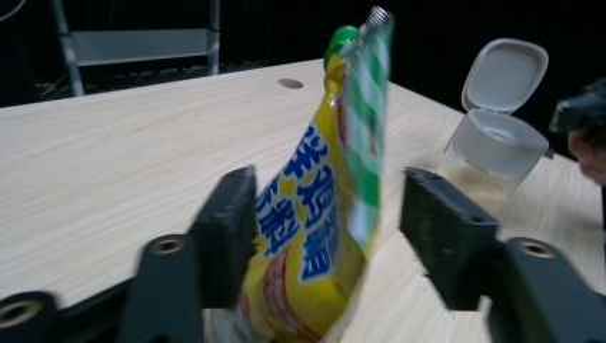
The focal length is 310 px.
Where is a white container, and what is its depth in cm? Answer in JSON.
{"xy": [495, 149], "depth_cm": 30.8}
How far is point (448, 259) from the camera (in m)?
0.08
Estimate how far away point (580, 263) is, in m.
0.34
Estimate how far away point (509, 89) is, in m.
0.36
